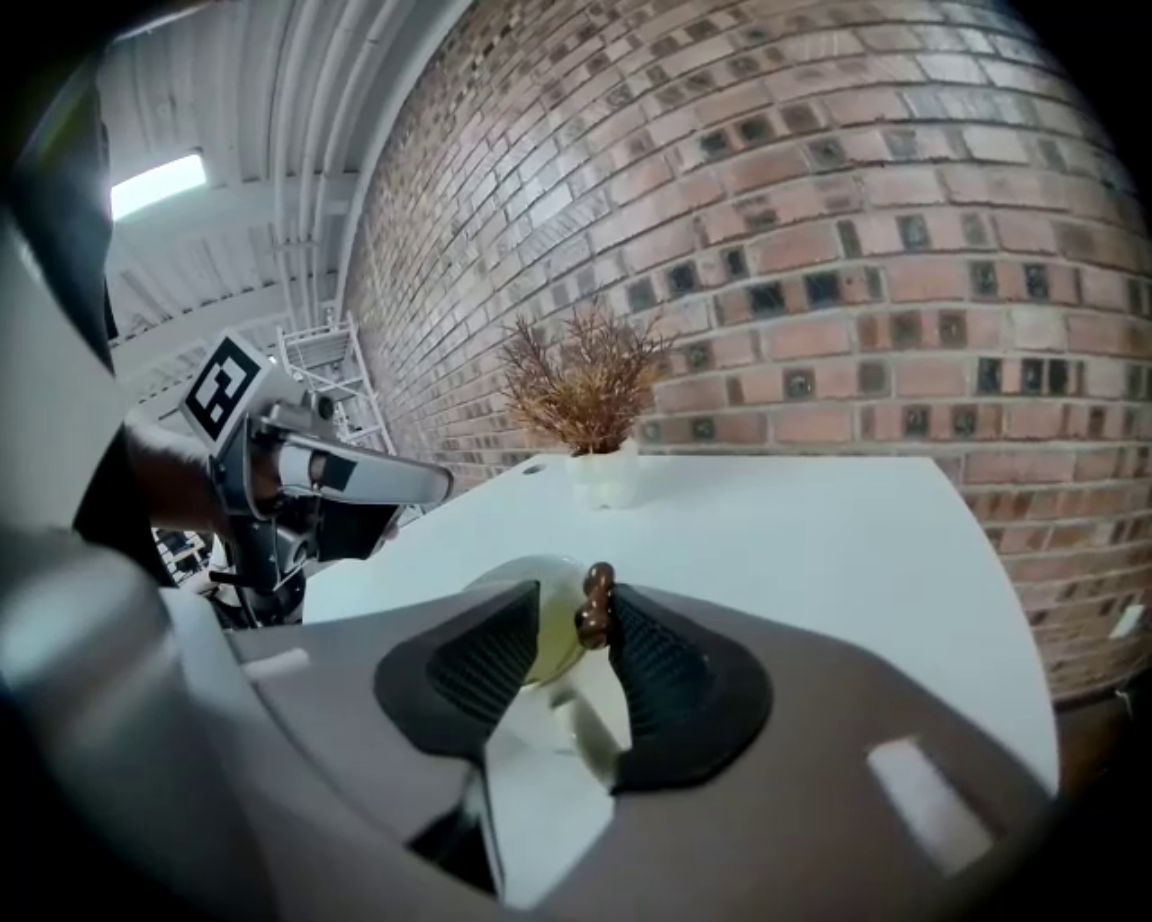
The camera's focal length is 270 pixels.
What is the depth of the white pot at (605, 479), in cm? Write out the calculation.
Real span ≈ 9.1 cm
Opposite edges: (573, 488), (637, 470)
Span in the image = √((637 − 573)² + (488 − 470)²) = 66 px
Depth = focal length × real span ÷ span in the image = 270 × 9.1 ÷ 66 = 37.2 cm
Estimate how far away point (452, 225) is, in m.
0.618
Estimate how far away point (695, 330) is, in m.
0.376
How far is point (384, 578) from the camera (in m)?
0.332
